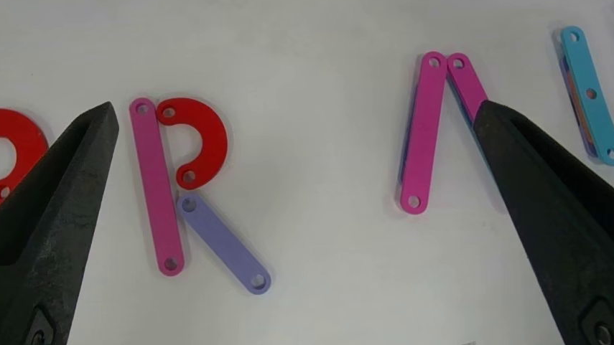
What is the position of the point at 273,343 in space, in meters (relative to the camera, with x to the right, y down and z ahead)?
(-0.023, 0.115, 0.323)

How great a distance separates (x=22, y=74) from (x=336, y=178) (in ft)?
0.823

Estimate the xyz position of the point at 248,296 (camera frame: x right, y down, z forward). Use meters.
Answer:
(-0.042, 0.085, 0.326)

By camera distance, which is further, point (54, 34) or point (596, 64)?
point (596, 64)

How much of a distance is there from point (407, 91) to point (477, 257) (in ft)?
0.448

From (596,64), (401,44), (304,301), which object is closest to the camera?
(304,301)

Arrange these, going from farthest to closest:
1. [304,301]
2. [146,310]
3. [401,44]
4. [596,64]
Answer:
1. [596,64]
2. [401,44]
3. [304,301]
4. [146,310]

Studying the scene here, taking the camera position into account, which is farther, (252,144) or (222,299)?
(252,144)

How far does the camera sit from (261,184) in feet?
1.124

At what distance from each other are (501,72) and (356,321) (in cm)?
23.7

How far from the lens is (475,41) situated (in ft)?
1.320

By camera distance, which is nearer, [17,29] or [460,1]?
[17,29]

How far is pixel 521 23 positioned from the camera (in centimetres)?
41.5

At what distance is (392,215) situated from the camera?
356 millimetres

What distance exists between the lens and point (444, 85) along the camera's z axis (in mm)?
385

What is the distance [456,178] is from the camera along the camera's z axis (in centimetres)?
37.1

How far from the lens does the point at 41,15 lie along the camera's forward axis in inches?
13.37

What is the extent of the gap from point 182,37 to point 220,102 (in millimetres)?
63

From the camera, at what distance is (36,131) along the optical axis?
1.018 ft

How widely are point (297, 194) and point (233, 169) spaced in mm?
51

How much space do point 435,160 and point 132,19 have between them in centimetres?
26.4

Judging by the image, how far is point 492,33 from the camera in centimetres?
40.7

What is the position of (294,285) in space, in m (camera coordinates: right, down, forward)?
(-0.010, 0.079, 0.333)
